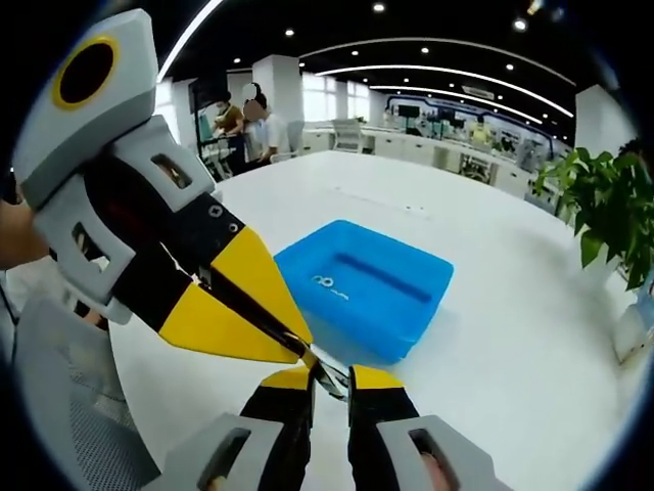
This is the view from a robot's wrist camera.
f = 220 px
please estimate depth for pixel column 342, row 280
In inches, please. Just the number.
10.8
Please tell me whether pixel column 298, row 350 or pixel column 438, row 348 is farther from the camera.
pixel column 438, row 348
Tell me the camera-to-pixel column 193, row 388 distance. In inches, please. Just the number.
6.1
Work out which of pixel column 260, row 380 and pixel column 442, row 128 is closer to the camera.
pixel column 260, row 380
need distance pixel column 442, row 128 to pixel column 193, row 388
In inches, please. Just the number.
203.8
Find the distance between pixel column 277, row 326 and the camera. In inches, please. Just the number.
2.9
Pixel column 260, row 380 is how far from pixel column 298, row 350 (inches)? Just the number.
5.3
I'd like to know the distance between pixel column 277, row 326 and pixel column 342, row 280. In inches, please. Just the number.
8.1
